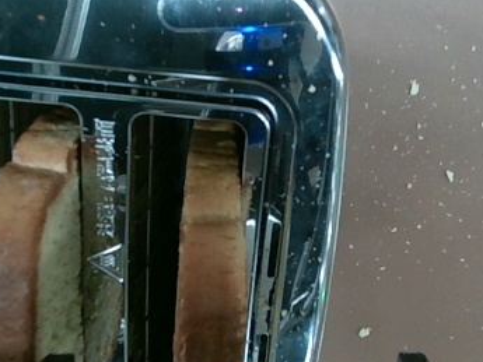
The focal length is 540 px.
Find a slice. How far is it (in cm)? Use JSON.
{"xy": [210, 301], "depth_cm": 13.8}
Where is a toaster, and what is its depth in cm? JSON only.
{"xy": [143, 24], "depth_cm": 15.6}
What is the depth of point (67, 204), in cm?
16.2
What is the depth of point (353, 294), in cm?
39.6
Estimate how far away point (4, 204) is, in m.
0.14
